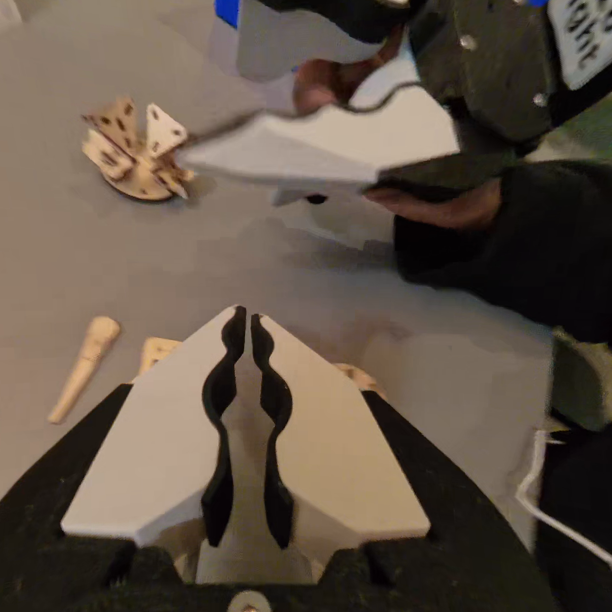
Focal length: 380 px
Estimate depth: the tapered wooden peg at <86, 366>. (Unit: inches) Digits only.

6.8

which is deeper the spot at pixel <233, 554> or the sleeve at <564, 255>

sleeve at <564, 255>

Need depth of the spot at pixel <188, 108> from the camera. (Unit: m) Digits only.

0.308

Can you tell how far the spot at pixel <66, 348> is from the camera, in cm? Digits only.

17.6

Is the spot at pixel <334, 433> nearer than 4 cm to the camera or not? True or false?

False.

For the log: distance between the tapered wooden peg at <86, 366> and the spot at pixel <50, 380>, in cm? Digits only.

1.8

